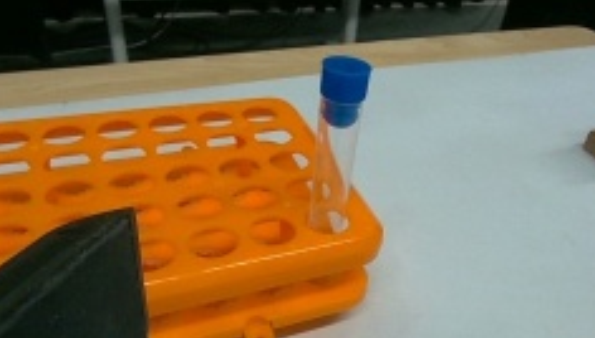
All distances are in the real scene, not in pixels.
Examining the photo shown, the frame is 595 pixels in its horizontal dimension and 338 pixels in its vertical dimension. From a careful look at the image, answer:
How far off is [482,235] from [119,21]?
1.559 m

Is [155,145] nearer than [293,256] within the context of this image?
No

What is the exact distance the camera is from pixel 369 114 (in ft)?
1.294

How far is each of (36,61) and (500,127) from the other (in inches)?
66.54

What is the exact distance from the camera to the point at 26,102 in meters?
0.416

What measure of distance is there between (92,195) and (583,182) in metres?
0.289

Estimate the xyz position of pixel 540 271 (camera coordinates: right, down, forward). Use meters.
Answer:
(0.126, 0.052, 0.268)

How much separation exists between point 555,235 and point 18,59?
5.950 ft

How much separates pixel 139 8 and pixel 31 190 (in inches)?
80.35

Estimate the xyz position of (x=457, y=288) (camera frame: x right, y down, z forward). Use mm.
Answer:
(78, 58, 255)

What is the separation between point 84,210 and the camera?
0.710 feet

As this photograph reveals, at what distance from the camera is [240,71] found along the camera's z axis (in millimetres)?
486

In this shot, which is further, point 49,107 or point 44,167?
point 49,107

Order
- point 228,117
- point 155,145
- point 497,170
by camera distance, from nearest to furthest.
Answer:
point 155,145
point 228,117
point 497,170

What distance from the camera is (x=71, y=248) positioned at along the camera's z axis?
0.075m

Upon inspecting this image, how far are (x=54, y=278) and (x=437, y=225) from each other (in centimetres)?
25.1

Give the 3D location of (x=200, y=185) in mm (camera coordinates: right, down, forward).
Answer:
(-40, 7, 240)

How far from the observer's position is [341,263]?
0.693ft

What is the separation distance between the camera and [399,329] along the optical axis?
23.4 cm

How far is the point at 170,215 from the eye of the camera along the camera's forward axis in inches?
8.53

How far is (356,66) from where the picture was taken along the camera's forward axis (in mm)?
180

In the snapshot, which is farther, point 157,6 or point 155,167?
point 157,6

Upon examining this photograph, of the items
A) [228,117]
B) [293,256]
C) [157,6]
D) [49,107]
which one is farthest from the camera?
[157,6]
